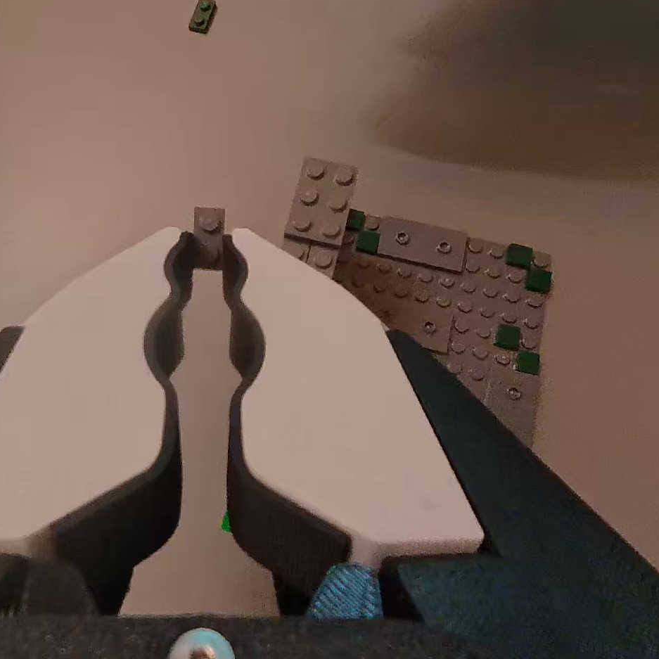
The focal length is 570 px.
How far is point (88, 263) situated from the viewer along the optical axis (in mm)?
221

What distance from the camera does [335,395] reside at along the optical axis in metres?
0.086

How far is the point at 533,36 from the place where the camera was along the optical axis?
259 millimetres

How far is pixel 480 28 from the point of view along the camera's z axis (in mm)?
257

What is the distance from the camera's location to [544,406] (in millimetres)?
234

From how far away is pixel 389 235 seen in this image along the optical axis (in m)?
0.231

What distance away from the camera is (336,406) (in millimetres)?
84

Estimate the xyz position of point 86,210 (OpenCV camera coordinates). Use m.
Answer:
(-0.107, -0.052, 0.224)

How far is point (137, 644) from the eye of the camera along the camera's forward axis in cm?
5.1

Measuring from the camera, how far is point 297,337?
0.095 metres

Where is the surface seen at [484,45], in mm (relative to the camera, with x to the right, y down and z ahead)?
(63, -126, 256)

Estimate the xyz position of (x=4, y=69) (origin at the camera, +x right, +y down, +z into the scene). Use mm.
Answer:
(-153, -123, 229)
